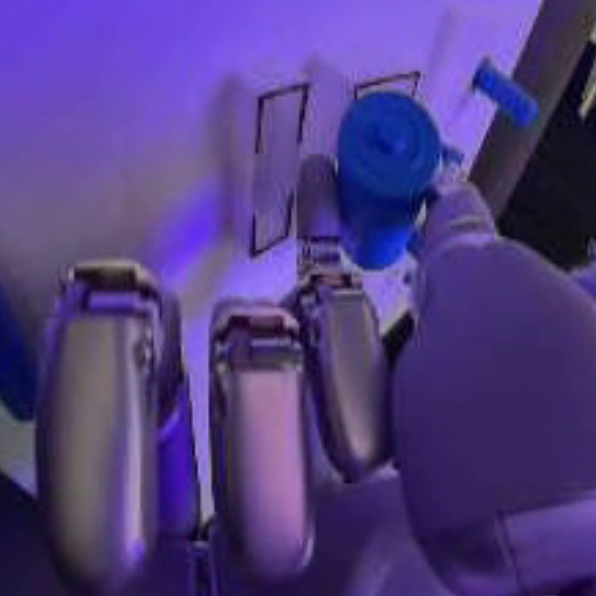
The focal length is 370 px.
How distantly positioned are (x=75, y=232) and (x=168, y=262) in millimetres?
37

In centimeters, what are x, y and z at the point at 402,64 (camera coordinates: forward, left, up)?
(15.4, -4.5, 8.8)

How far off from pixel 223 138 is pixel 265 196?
0.021 meters

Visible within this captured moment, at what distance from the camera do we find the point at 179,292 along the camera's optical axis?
0.143 metres

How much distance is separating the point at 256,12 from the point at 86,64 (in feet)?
0.161

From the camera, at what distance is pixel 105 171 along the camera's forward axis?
95 mm

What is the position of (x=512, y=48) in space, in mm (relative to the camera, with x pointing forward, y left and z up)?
(225, -159, 157)

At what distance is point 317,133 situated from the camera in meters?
0.124

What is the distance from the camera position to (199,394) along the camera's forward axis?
19.0cm

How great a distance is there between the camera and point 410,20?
0.138 m

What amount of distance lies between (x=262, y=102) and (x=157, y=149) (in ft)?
0.106

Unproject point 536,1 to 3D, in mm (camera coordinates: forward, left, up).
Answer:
(209, -177, 189)

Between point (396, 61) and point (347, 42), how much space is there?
37 millimetres

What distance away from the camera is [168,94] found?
9.5 centimetres

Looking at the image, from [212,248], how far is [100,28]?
7.9 cm

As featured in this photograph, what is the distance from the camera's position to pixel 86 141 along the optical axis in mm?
87

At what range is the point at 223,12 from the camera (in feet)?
0.297

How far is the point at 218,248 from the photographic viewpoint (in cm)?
14.6
